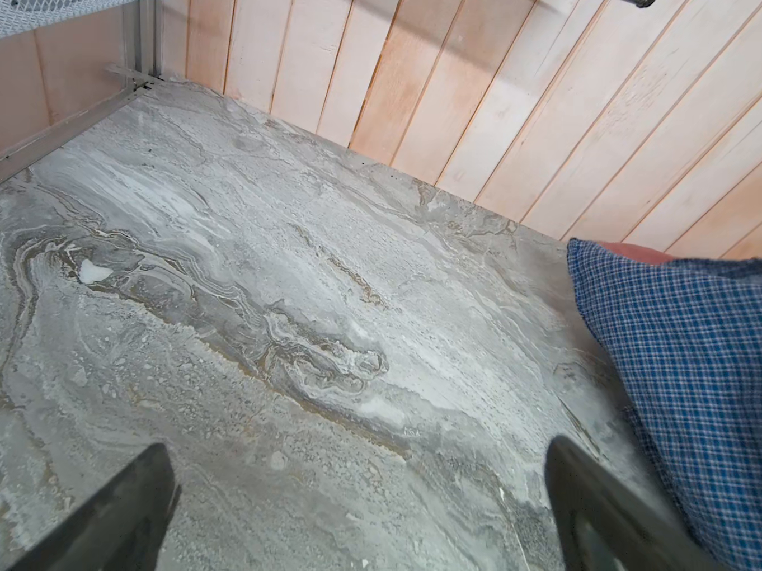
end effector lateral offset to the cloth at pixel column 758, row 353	Right: 0.276m
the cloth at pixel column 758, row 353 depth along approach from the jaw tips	0.134m
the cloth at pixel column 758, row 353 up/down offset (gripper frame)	Down: 0.090m
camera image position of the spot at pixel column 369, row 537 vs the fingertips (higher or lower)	Lower
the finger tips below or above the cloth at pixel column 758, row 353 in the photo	Below
